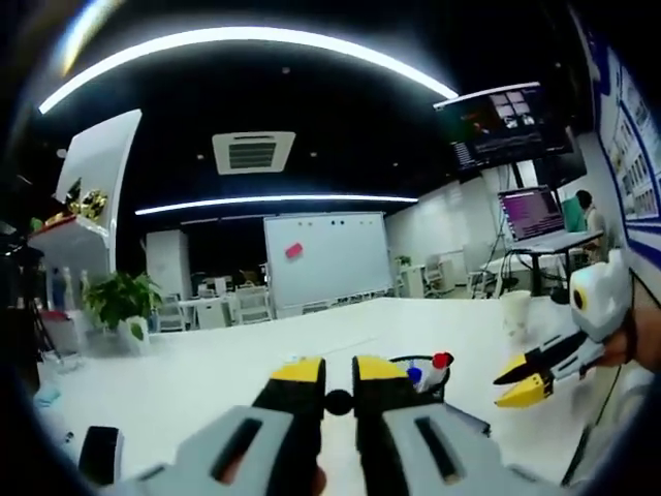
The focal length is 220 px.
Query: Tell me the distance between the spot at pixel (410, 280) and the pen holder at (429, 374).
Result: Around 410.8 cm.
Query: Compared with the cup at (513, 310), is the pen holder at (429, 374) closer to the camera?
Result: yes
Query: Determine the distance from the cup at (513, 310) to the spot at pixel (308, 281).
Result: roughly 121.7 cm
Query: I'd like the distance from the camera to the spot at pixel (460, 321).
Result: It's about 54.8 cm away.
Query: For my depth test, please say which of the spot at pixel (410, 280) and the spot at pixel (445, 178) is the farther object.
Result: The spot at pixel (445, 178).
Query: distance the spot at pixel (253, 390) and the spot at pixel (357, 323)
Result: Close to 50.5 cm.
